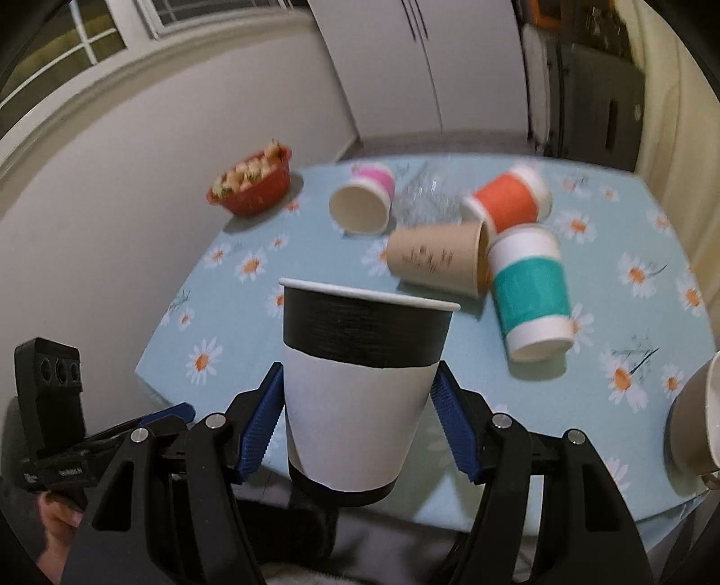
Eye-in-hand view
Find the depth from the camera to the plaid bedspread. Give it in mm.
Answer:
This image doesn't seem to have a plaid bedspread in it.
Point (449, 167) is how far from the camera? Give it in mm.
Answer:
272 millimetres, roughly.
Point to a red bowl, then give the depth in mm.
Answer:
(252, 194), 421 millimetres
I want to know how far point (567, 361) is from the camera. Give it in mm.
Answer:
179 millimetres from the camera.
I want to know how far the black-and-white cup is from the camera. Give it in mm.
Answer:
I'd say 84 millimetres.
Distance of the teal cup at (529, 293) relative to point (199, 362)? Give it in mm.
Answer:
Best guess: 357 millimetres.
